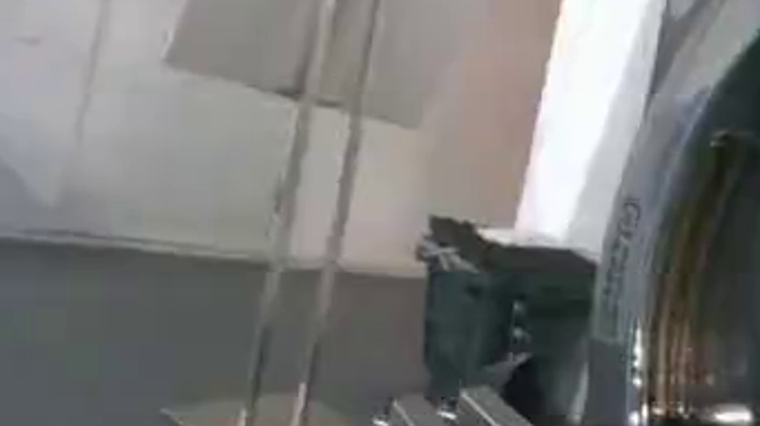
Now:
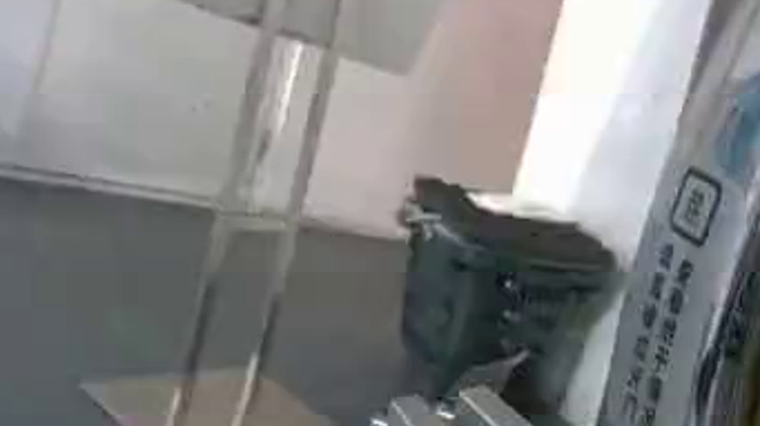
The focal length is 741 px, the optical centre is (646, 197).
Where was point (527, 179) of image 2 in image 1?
[526, 213]
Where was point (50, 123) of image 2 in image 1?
[85, 189]
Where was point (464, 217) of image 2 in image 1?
[475, 250]
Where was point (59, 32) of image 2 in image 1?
[92, 106]
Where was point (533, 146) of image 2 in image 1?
[531, 184]
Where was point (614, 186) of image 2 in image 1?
[604, 215]
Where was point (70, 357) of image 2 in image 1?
[144, 390]
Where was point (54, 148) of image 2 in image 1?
[90, 211]
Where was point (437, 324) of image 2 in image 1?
[458, 347]
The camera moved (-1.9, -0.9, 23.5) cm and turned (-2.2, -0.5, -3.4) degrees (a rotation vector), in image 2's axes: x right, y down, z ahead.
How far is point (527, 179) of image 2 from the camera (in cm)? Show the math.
In image 1: (526, 213)
Lens distortion: small
Corrected for the turn = (526, 213) rotated by (2.2, 0.5, 3.4) degrees = (533, 178)
Shift in x = 533 - 527 = 6 px, too small to triangulate
Depth by eye ≈ 213.1 cm
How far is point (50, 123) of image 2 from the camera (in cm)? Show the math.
In image 1: (85, 189)
Lens distortion: too large to triangulate
Depth by eye ≈ 247.1 cm
